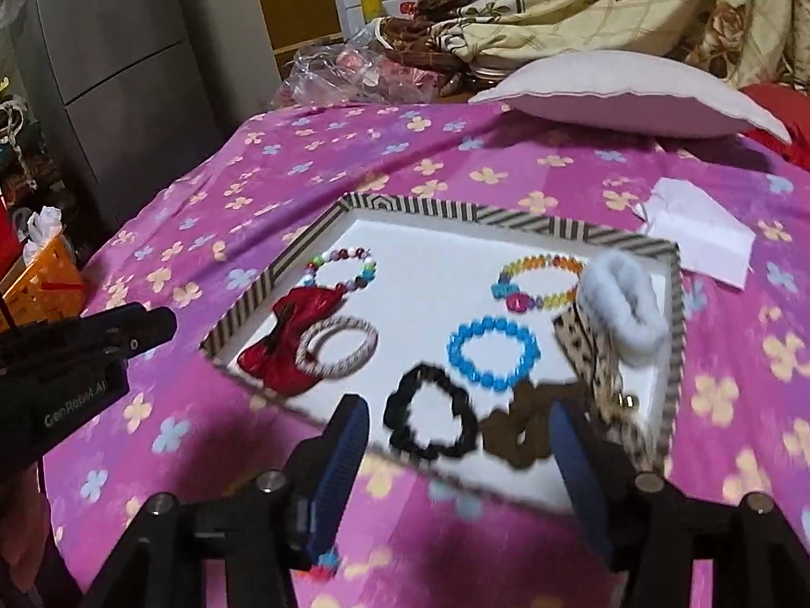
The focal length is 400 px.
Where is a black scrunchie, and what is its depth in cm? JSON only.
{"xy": [395, 413], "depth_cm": 24.1}
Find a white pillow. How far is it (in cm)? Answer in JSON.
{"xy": [615, 90], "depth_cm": 40.4}
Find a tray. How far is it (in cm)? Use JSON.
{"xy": [439, 254], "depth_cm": 36.1}
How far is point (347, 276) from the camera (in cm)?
35.8
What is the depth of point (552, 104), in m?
0.449
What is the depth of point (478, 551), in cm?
18.6
